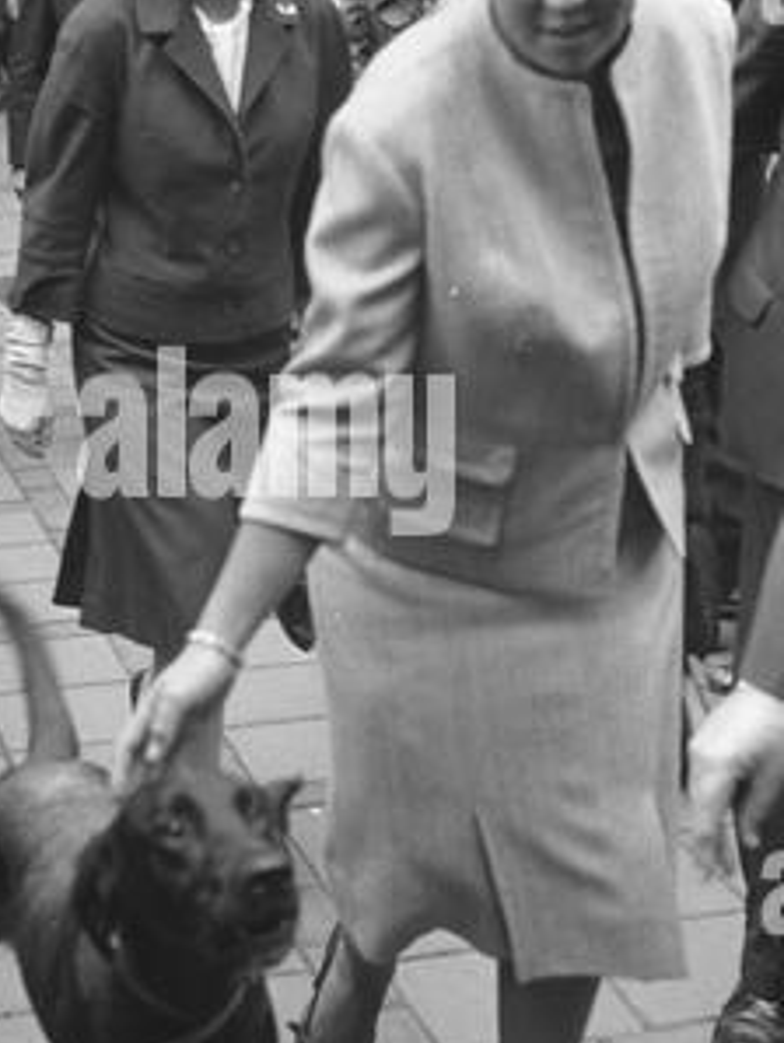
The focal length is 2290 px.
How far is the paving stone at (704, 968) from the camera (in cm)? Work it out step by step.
Edge pixels: (740, 915), (640, 1021)
Real size ≈ 26.0 cm
Size in the image = √((740 − 640)² + (1021 − 915)²) = 146 px
Distance from the camera = focal length × real size ÷ size in the image = 2290 × 26.0 ÷ 146 = 407.8 cm
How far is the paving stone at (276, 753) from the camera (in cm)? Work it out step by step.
Edge pixels: (226, 749), (328, 748)
Real size ≈ 22.9 cm
Size in the image = √((328 − 226)² + (749 − 748)²) = 102 px
Distance from the camera = focal length × real size ÷ size in the image = 2290 × 22.9 ÷ 102 = 514.1 cm
